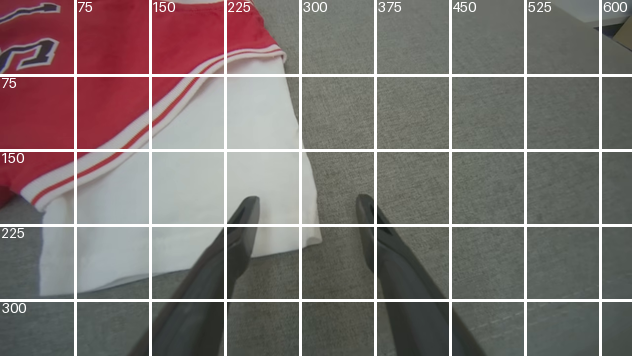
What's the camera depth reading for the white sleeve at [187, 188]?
Approx. 121 mm
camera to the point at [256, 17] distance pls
Approx. 173 mm
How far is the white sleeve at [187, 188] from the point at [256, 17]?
Approx. 134 mm
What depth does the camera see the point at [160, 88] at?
Approx. 143 mm
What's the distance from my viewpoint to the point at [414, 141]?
Approx. 127 mm
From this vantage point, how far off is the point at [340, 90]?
Approx. 146 mm
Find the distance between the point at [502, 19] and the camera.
Approx. 179 mm
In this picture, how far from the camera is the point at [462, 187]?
Approx. 118 mm
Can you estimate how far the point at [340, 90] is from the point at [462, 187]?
Approx. 85 mm
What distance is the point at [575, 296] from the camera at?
Approx. 98 mm
